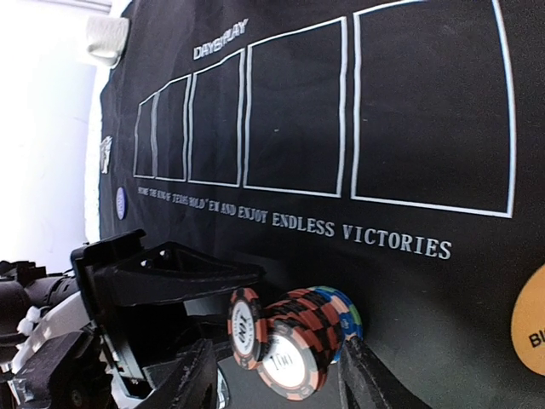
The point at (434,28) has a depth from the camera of 3.8 inches.
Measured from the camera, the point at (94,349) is 4.1 inches away.
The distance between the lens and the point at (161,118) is 11.0 inches.
